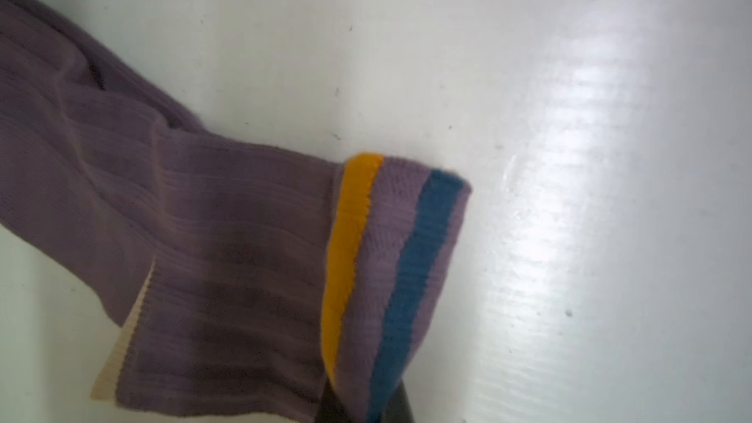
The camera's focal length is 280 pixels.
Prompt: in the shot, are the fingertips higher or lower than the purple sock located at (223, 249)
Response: Lower.

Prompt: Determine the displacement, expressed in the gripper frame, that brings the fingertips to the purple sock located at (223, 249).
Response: Left: 5.1 centimeters, up: 3.1 centimeters, forward: 2.7 centimeters.

